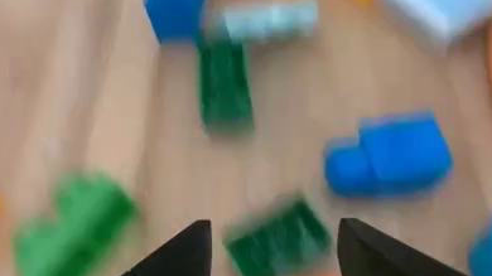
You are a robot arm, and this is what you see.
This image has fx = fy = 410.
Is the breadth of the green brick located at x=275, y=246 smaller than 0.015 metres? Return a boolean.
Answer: False
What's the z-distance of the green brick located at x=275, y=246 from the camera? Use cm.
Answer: The depth is 20.0 centimetres.
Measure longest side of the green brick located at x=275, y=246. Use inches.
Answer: Probably 1.8 inches.
